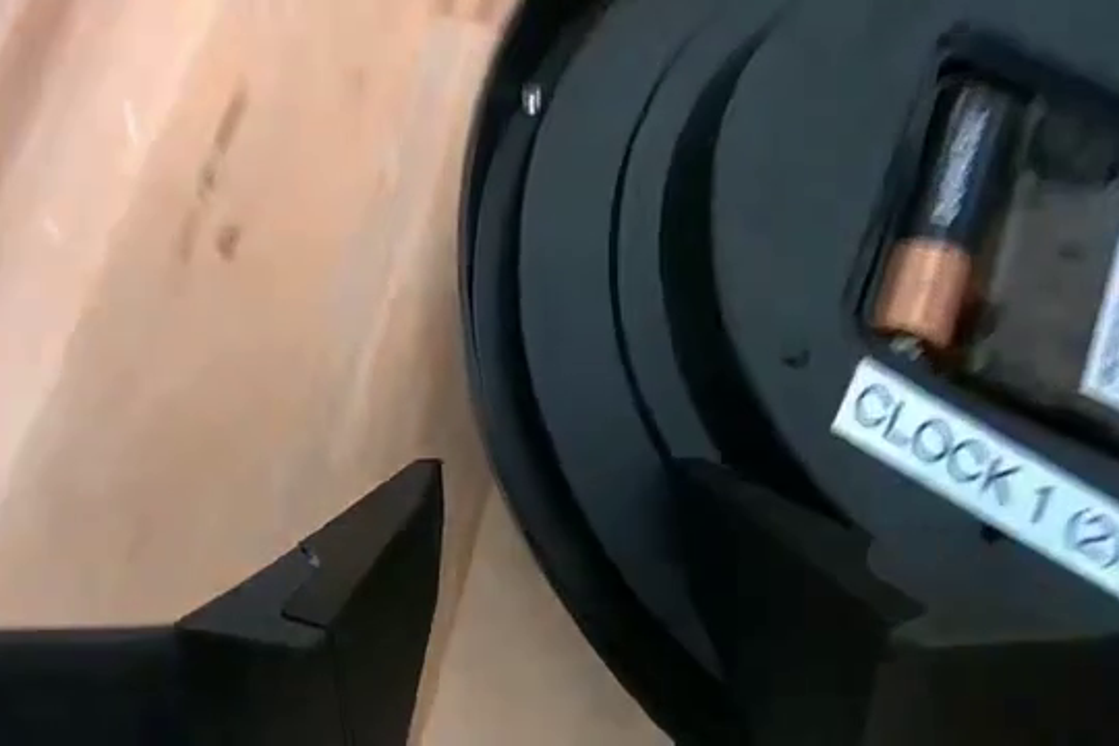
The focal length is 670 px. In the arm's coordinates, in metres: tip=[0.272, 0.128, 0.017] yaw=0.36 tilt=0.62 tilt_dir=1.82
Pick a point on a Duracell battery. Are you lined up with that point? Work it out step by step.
Duracell battery: pixel (964, 185)
Spot straight below the gripper: (566, 488)
Gap right in the picture ~ 0.067 m
Gap up in the picture ~ 0.051 m
Picture right, in the arm's axes = (cos(yaw), sin(yaw)) = (cos(0.36), sin(0.36)) = (0.936, 0.352)
Picture up, in the arm's axes = (-sin(yaw), cos(yaw)) = (-0.352, 0.936)
Move = gap right * picture right + gap up * picture up = 0.067 * (0.936, 0.352) + 0.051 * (-0.352, 0.936) = (0.045, 0.071) m
New position = tip + move = (0.272, 0.128) + (0.045, 0.071) = (0.317, 0.199) m
Length of the move = sqrt(0.045**2 + 0.071**2) = 0.084 m
Lined up (within 0.02 m)? 0.084 >= 0.02, so no
